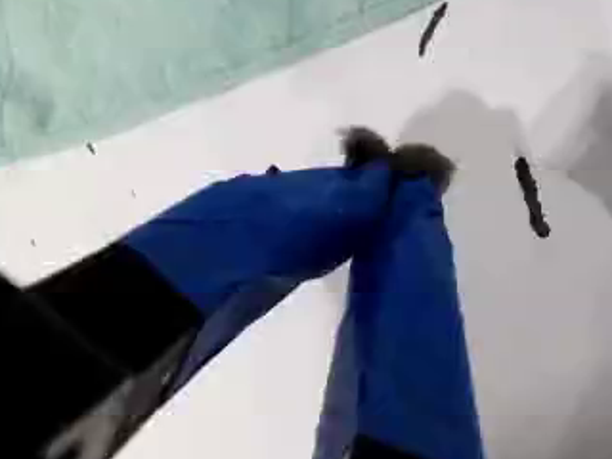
How far is the spot at (536, 385) located from the spot at (48, 94)?
(A) 152 mm
(B) 96 mm

A

Could you figure out which of the spot at (536, 385) and the spot at (16, 169) is farther away?
(A) the spot at (16, 169)
(B) the spot at (536, 385)

A

What's the camera's distance to the spot at (48, 94)?
(A) 540 mm
(B) 261 mm

B

